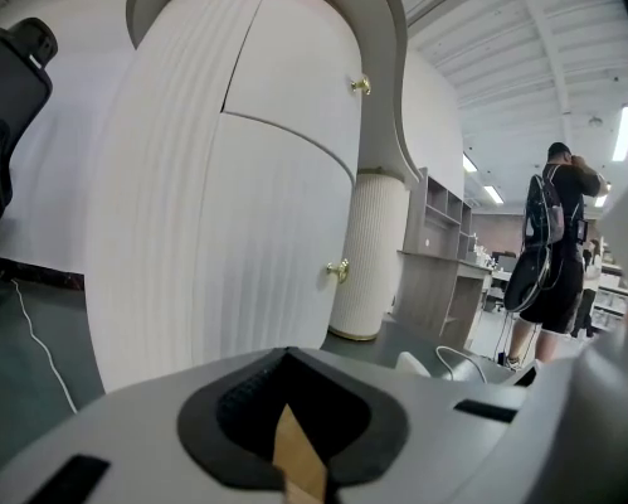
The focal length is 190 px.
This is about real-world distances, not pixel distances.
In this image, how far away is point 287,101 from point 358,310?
745 millimetres

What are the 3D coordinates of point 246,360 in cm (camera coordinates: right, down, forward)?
(-3.3, 5.5, 8.3)

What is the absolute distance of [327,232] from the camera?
18.1 centimetres

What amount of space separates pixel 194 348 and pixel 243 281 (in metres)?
0.07

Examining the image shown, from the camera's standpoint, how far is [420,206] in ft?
3.83

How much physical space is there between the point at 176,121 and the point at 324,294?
19.8 cm

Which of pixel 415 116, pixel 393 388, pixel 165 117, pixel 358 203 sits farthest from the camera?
pixel 415 116

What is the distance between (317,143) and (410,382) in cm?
17.1

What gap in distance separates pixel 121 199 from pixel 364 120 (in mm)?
540

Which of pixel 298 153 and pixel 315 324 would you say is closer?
pixel 298 153

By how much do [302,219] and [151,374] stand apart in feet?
0.62

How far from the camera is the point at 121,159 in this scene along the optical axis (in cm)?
8.9

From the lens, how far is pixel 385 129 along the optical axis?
459 millimetres

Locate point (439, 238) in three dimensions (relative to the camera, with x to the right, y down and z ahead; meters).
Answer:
(1.018, -0.110, 1.438)

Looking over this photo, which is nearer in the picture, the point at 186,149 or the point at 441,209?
the point at 186,149

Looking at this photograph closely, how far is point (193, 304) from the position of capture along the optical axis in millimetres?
111

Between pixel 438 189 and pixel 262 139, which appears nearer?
pixel 262 139

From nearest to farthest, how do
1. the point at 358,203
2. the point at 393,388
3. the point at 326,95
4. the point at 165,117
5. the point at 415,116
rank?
the point at 393,388 < the point at 165,117 < the point at 326,95 < the point at 358,203 < the point at 415,116

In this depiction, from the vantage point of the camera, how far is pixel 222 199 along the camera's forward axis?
11.2 cm

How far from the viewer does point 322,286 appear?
0.19m

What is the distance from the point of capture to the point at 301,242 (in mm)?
156

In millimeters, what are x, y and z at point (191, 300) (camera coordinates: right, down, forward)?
(-82, 33, 110)

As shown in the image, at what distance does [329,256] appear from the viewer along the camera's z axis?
0.19 metres
